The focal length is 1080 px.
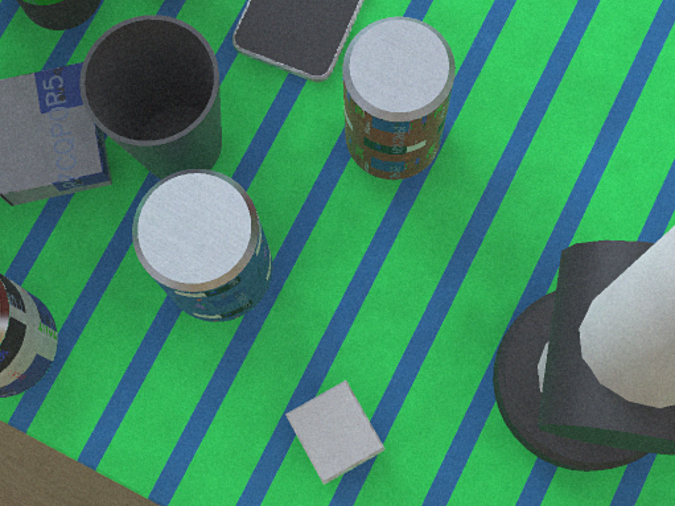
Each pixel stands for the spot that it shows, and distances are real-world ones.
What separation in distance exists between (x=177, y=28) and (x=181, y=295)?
16.2 cm

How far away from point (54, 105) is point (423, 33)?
0.859 feet

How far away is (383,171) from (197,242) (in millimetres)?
157

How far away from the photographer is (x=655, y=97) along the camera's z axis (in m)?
0.75

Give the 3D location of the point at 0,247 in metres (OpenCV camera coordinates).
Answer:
(-0.231, -0.004, 0.737)

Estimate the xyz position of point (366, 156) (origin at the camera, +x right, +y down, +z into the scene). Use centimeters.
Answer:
(1.9, -6.3, 70.7)

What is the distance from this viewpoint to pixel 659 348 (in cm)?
42.4

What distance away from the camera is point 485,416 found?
0.70 m

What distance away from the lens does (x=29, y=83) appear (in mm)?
735

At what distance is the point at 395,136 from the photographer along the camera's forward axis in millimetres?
652

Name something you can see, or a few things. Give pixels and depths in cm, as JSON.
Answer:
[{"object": "box", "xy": [44, 136], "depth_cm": 72.6}, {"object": "block", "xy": [334, 432], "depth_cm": 67.5}, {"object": "cup", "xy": [156, 93], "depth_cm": 73.0}, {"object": "can", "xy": [396, 95], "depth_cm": 62.6}]

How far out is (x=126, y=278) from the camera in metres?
0.73

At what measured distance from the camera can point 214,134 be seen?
688mm

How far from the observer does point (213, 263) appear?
61.8 centimetres

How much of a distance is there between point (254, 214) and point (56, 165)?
17.2 centimetres
